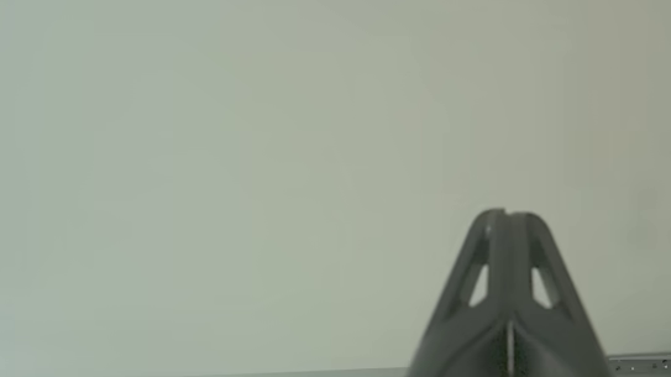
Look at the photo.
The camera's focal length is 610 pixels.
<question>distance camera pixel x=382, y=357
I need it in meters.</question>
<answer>Somewhere near 0.928 m.</answer>
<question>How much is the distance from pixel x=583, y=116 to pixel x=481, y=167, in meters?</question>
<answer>That's roughly 0.137 m.</answer>
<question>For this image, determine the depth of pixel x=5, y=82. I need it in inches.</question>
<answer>Roughly 28.3 in.</answer>
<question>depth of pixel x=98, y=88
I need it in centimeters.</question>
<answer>The camera is 71.0 cm from pixel x=98, y=88.</answer>
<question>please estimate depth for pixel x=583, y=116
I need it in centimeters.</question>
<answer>Depth: 66.2 cm.</answer>
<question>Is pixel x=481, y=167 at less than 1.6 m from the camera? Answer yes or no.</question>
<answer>Yes.</answer>
